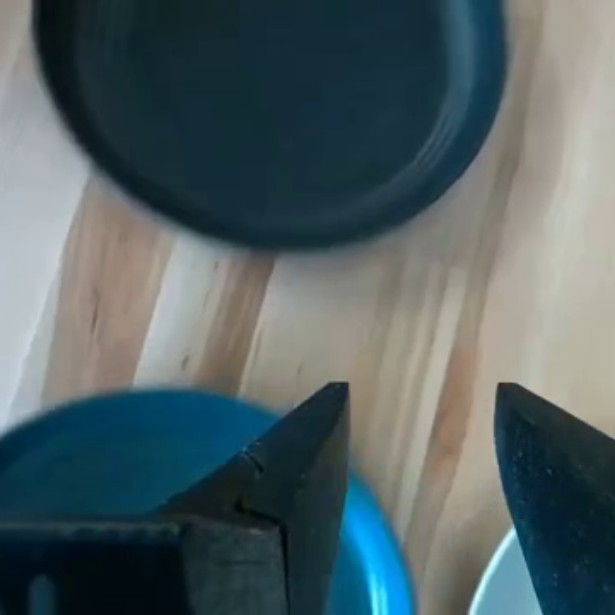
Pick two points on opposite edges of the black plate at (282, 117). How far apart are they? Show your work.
True size ≈ 17.5 cm
Edges: (67, 123), (491, 123)
Apparent size = 491 - 67 = 424 px
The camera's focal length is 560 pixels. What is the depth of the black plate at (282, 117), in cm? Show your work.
Distance from the camera = focal length * true size / apparent size = 560 * 17.5 / 424 = 23.1 cm
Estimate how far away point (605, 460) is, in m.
0.073
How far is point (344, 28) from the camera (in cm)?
25.7
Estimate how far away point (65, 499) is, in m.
0.219
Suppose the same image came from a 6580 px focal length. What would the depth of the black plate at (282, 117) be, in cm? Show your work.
Distance from the camera = focal length * true size / apparent size = 6580 * 17.5 / 424 = 271.6 cm
